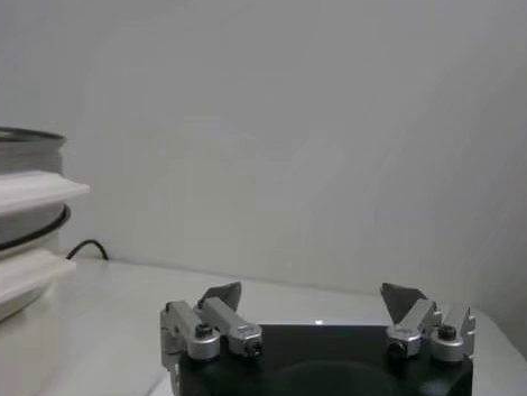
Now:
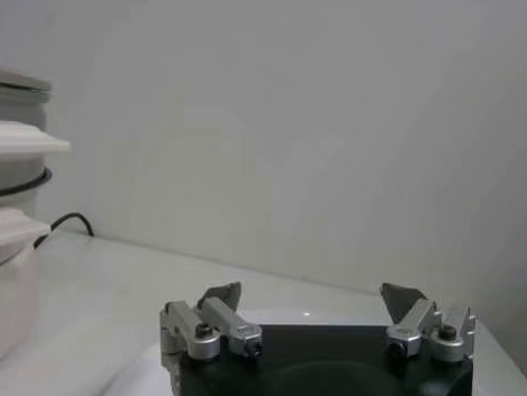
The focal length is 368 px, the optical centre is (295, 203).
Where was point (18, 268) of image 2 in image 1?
[49, 302]
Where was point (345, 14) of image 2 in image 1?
[335, 30]
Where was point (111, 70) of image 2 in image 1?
[115, 100]
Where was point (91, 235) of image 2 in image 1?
[106, 258]
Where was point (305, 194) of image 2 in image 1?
[309, 206]
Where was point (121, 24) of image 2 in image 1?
[121, 56]
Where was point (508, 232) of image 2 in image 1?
[508, 229]
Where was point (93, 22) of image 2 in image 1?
[94, 56]
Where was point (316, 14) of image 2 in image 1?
[307, 32]
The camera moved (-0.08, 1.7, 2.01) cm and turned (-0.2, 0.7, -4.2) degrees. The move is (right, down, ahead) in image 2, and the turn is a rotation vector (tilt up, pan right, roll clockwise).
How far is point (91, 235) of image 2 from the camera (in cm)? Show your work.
Match in image 1: (106, 258)
Lens distortion: small
Corrected for the turn = (106, 258) rotated by (0.2, -0.7, 4.2) degrees = (97, 243)
Parallax in y = 243 − 235 = 8 px, too small to triangulate
Depth ≈ 60.1 cm
